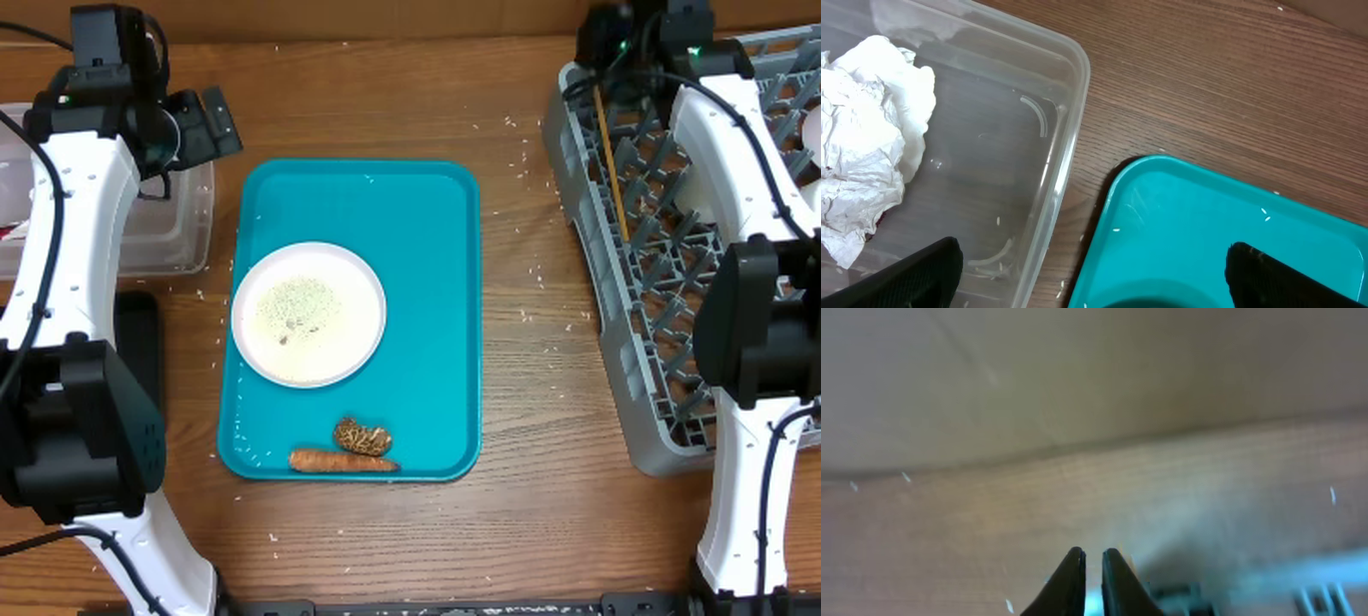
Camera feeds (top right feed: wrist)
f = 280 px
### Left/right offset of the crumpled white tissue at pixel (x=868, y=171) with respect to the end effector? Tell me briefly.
Should be 14.7 centimeters to the left.

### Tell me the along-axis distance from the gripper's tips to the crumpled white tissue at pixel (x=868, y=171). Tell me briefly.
The crumpled white tissue at pixel (x=868, y=171) is 8.4 centimeters ahead.

